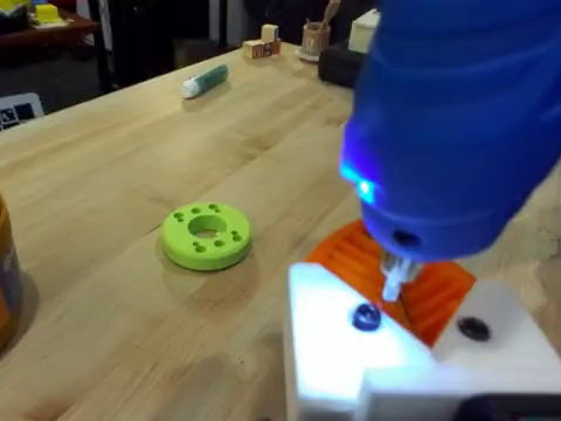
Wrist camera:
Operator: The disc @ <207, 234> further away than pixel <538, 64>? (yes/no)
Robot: Yes.
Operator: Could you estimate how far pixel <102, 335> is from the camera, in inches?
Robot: Roughly 13.0 in from the viewpoint.
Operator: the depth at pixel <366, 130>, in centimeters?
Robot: Its depth is about 10.9 cm.
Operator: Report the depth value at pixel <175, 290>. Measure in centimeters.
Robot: I'd say 37.5 cm.
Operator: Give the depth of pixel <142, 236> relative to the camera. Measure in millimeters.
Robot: Maybe 429 mm.
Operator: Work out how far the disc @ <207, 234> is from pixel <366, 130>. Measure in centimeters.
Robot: Somewhere around 34.2 cm.
